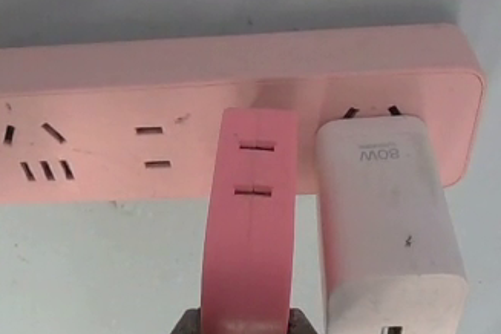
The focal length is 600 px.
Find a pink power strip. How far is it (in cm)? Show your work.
Location: (248, 252)
Edges: (203, 257), (292, 263)
Apparent size = sqrt((292 - 203)^2 + (263 - 257)^2) = 89 px
Actual size: about 1.8 cm
Distance from the camera = focal length * actual size / apparent size = 600 * 1.8 / 89 = 12.1 cm
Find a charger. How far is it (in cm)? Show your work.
Location: (391, 258)
Edges: (323, 253), (457, 245)
Apparent size = sqrt((457 - 323)^2 + (253 - 245)^2) = 134 px
Actual size: about 3.1 cm
Distance from the camera = focal length * actual size / apparent size = 600 * 3.1 / 134 = 13.9 cm
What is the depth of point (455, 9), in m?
0.174
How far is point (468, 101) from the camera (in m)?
0.164
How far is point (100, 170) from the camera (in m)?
0.187
